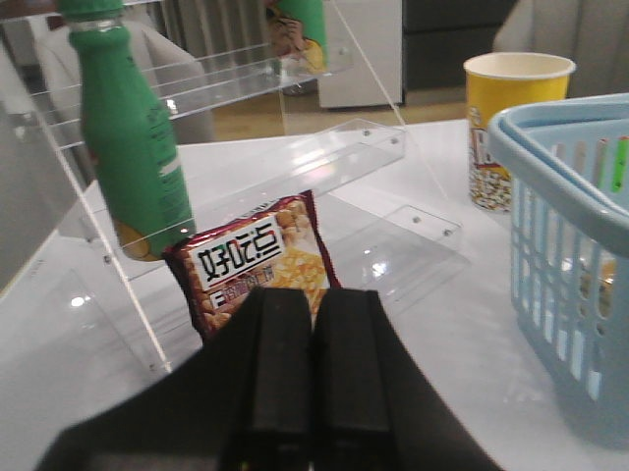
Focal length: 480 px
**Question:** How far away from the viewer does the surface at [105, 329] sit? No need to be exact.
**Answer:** About 487 millimeters.

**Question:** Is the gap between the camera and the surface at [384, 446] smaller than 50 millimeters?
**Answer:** Nope.

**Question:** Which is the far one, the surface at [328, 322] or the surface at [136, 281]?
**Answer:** The surface at [136, 281].

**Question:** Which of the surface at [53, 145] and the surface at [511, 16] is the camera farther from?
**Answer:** The surface at [511, 16].

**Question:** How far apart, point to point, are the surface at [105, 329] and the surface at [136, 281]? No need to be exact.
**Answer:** About 80 millimeters.

